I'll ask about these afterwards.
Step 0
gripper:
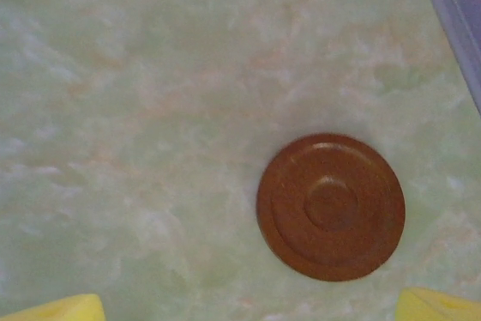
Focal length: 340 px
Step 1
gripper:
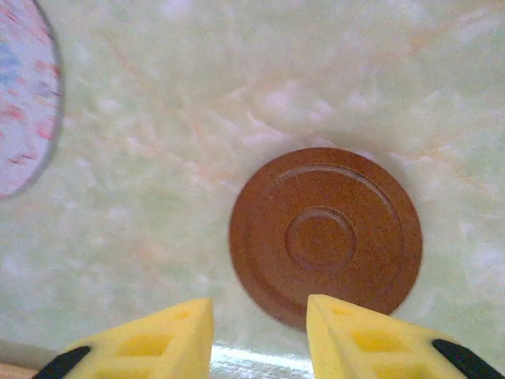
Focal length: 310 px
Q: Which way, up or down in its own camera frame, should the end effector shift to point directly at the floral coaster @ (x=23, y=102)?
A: up
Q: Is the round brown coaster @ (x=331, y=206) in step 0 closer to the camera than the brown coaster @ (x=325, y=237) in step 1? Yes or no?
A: no
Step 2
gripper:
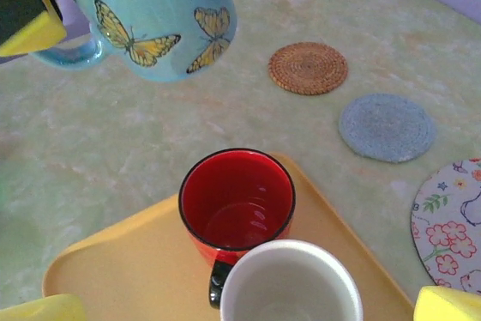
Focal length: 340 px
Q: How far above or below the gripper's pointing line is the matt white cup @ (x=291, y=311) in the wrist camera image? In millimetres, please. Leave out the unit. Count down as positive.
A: 147
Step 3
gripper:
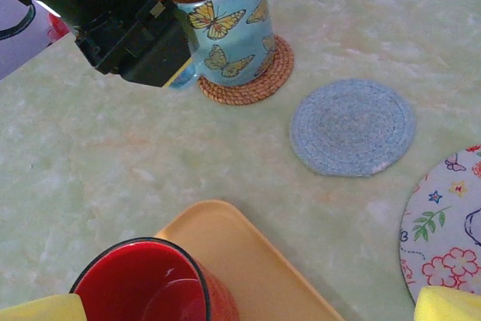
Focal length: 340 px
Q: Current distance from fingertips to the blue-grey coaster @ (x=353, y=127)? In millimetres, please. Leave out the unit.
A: 241
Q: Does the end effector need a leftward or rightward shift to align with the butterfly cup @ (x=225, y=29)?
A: left
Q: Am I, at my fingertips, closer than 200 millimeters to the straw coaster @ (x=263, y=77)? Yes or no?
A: no
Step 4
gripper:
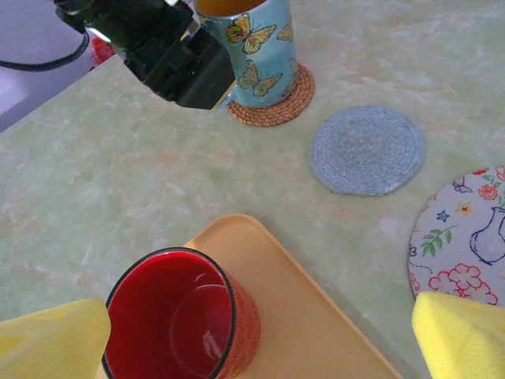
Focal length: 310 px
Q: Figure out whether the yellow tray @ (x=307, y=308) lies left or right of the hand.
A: right
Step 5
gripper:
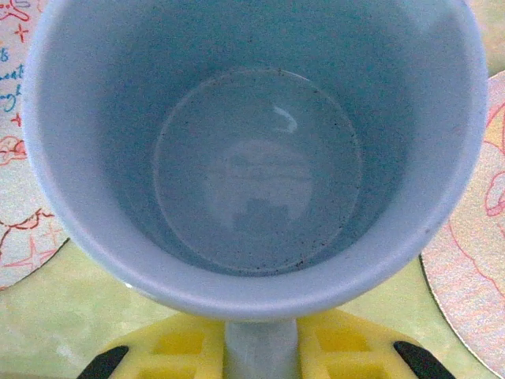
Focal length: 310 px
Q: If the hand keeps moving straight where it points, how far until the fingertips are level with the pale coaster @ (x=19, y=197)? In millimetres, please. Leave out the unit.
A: 64
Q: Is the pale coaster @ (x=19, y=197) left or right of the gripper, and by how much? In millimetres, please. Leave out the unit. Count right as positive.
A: -117
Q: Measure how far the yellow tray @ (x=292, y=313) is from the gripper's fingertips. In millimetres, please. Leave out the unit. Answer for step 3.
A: 163
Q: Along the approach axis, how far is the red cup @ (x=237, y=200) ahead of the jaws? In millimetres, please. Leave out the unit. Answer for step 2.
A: 218
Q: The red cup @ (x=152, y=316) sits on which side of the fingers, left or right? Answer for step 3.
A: left
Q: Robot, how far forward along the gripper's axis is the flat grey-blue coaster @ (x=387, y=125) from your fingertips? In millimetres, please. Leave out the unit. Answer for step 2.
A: 310
